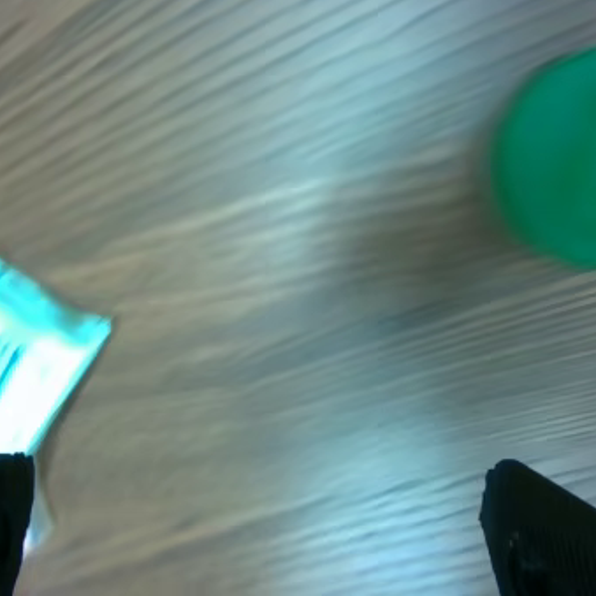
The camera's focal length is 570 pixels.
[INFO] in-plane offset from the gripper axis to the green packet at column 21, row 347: 125 mm left and 84 mm down
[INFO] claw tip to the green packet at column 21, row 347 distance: 235 mm
